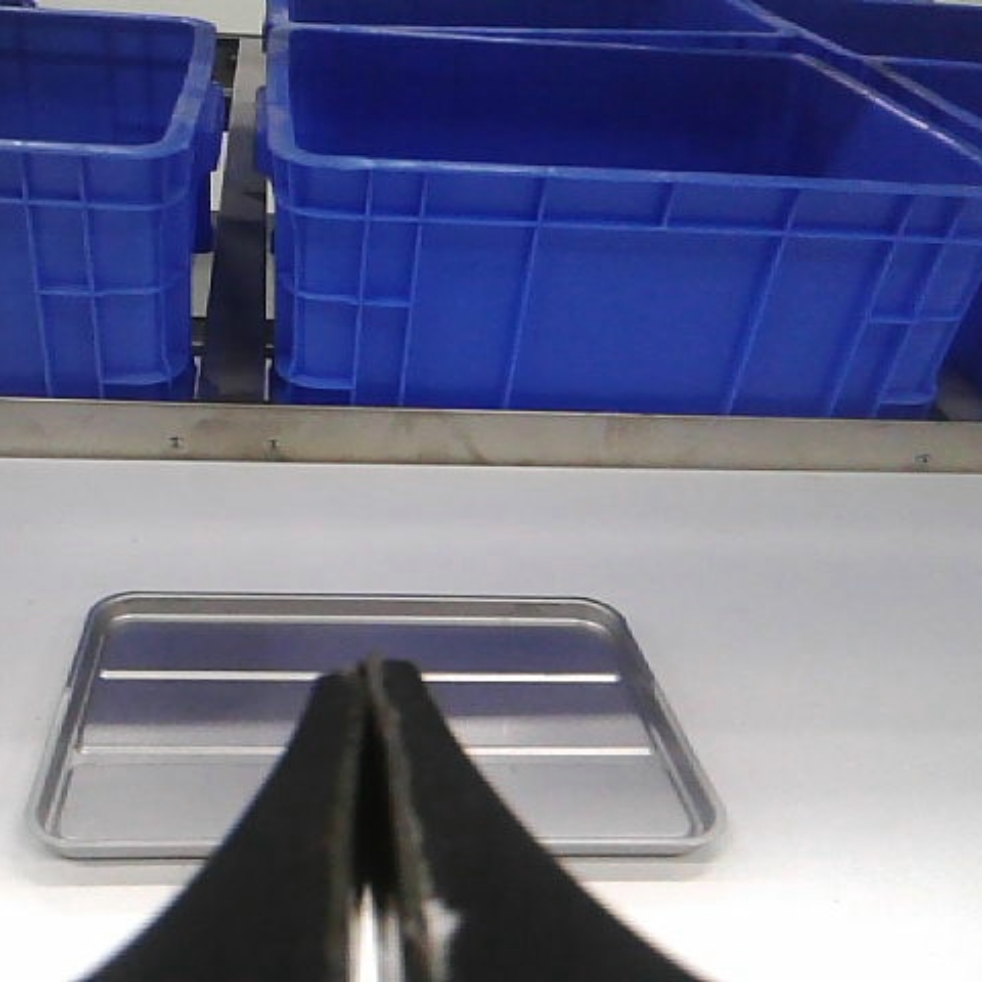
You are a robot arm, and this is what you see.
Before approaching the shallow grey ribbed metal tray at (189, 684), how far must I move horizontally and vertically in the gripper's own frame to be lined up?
left 7.0cm, then down 15.4cm
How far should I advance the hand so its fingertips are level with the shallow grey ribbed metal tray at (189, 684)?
around 25.3cm
